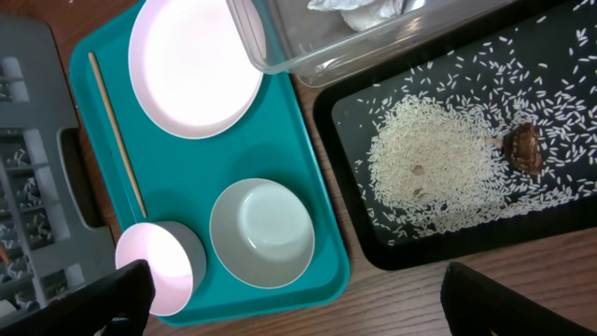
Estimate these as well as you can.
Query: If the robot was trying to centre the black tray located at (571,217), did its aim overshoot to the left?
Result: yes
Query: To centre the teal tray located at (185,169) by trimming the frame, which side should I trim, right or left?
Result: right
